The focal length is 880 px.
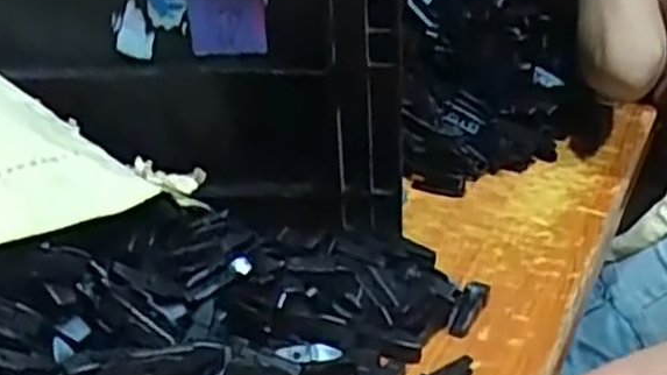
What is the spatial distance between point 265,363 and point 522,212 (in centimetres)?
28.8

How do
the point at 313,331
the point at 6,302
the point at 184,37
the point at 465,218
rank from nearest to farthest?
the point at 6,302 → the point at 313,331 → the point at 184,37 → the point at 465,218

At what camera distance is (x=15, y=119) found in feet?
1.89

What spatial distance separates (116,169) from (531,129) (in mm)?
385

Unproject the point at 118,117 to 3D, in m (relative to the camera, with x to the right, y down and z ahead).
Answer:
(-0.158, -0.051, 0.662)

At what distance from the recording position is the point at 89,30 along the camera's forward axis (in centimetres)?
62.3

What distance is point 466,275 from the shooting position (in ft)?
2.16

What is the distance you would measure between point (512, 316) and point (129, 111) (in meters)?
0.32

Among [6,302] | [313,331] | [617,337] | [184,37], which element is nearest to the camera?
[6,302]

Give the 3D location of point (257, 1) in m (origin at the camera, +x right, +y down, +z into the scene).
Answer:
(-0.051, -0.126, 0.608)

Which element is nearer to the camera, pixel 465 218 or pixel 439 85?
pixel 465 218

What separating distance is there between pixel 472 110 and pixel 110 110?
0.33 m

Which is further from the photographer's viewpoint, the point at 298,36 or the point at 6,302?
the point at 298,36

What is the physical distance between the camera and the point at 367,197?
2.196ft

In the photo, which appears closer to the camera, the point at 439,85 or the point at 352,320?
the point at 352,320

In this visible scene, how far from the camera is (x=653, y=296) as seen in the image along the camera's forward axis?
0.79m

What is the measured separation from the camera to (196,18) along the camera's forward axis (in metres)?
0.62

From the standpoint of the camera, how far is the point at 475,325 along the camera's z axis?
0.60m

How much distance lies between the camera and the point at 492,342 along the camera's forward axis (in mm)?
589

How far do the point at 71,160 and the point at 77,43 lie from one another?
0.10 metres

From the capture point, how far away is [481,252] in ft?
2.23

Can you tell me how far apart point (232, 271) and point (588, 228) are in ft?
0.99

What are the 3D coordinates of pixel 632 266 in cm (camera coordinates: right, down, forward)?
(28.4, 7.4, 81.2)
